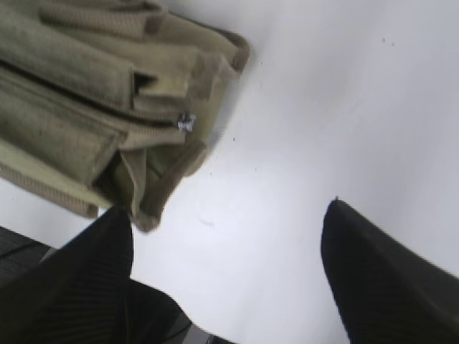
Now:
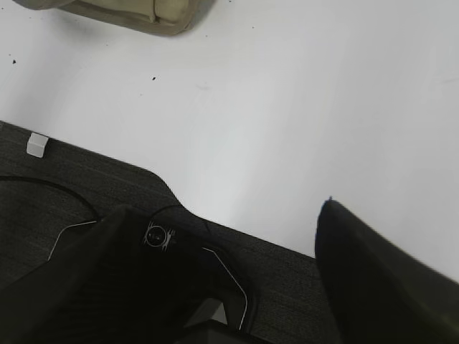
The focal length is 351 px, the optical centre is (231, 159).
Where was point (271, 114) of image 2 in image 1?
[267, 255]
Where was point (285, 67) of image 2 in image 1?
[283, 213]
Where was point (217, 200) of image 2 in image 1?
[220, 320]
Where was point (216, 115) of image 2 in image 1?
[219, 251]
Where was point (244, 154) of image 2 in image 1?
[242, 287]
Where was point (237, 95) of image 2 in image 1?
[237, 235]
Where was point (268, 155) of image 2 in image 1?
[263, 290]
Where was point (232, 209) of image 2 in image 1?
[232, 329]
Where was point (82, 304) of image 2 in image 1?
on the gripper
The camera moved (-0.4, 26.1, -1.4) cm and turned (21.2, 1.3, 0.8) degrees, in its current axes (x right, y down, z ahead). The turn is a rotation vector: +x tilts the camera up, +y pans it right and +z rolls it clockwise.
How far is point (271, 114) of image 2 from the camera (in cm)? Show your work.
Same point in image 1: (267, 255)
Lens distortion: small
Corrected for the turn = (267, 255) rotated by (-21.2, -1.3, -0.8) degrees = (268, 418)
Disparity in y = 418 - 114 = 304 px
Pixels from centre = 418 - 159 = 259 px
Depth = (focal length × move down - pixels from centre × move ahead) / disparity = (351 × 26.1 - 259 × (-1.4)) / 304 = (9161.1 - (-362.6)) / 304 = 9523.7 / 304 = 31.3 cm
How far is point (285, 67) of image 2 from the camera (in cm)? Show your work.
Same point in image 1: (283, 213)
Lens distortion: small
Corrected for the turn = (283, 213) rotated by (-21.2, -1.3, -0.8) degrees = (283, 360)
Disparity in y = 360 - 67 = 293 px
Pixels from centre = 360 - 159 = 201 px
Depth = (focal length × move down - pixels from centre × move ahead) / disparity = (351 × 26.1 - 201 × (-1.4)) / 293 = (9161.1 - (-281.4)) / 293 = 9442.5 / 293 = 32.2 cm
